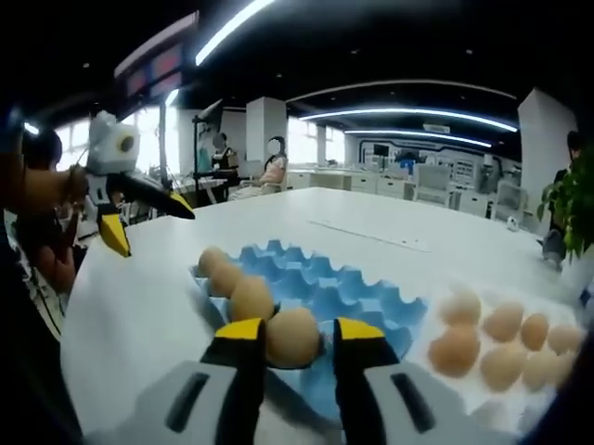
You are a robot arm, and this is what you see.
### The egg at <293, 336> is how far from the camera? (Unit: mm) No need to be exact. Number only.
104

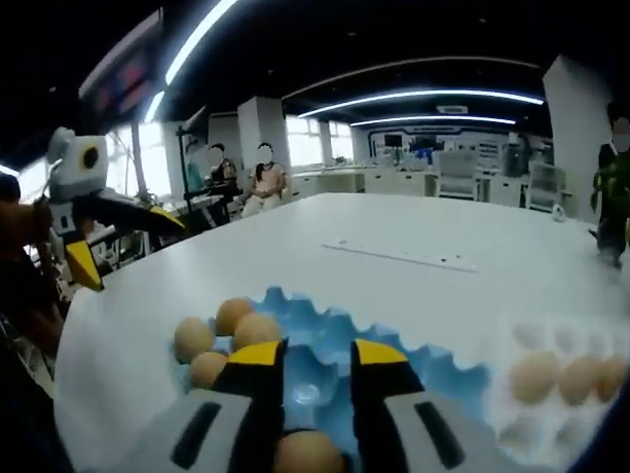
### The eggs at <255, 330> is how far from the camera? (Unit: mm) No need to be exact. Number only.
141

